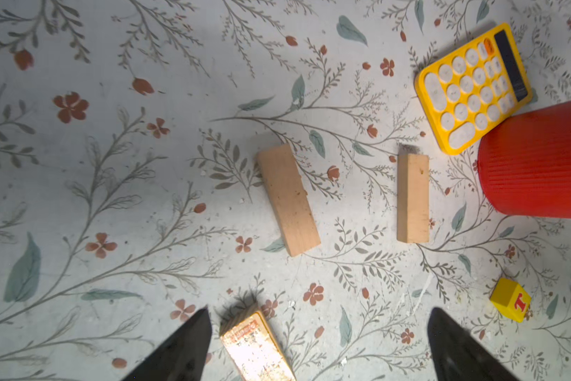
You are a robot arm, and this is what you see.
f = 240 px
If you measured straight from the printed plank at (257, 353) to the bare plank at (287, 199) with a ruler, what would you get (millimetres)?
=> around 101 mm
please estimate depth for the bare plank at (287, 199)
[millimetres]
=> around 173 mm
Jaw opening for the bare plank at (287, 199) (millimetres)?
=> around 28 mm
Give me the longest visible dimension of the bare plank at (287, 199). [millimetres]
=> around 75 mm
